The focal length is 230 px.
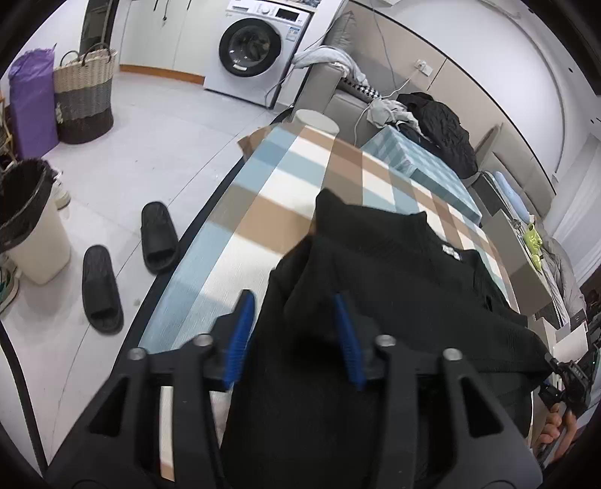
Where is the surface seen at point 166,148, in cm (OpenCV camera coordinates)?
(-70.6, -48.4, 106.6)

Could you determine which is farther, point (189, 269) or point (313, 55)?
point (313, 55)

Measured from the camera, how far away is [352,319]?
0.298 ft

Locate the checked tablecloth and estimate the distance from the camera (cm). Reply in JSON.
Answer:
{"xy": [263, 211], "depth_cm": 27.0}

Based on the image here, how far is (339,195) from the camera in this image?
0.355 meters

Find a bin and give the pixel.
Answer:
(30, 226)

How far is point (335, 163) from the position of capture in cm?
41.6

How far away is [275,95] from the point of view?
5.771 ft

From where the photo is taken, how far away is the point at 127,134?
1.020 meters

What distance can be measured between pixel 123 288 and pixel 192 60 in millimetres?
2259

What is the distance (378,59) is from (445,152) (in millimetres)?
1280

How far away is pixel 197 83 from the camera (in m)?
1.782

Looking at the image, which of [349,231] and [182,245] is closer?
[349,231]

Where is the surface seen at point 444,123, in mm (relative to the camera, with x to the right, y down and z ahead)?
(1239, -918, 1415)

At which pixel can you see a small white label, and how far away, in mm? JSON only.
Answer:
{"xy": [451, 252], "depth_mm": 377}

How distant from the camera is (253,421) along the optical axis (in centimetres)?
11.7

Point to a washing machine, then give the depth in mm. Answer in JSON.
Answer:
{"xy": [259, 49], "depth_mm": 1542}

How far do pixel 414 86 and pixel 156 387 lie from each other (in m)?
2.850

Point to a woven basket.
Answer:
(85, 98)

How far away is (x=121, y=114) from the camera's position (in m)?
1.118

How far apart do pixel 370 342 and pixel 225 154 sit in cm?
130.9

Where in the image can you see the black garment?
(394, 293)

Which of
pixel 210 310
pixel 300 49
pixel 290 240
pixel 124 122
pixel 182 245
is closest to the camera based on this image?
pixel 210 310
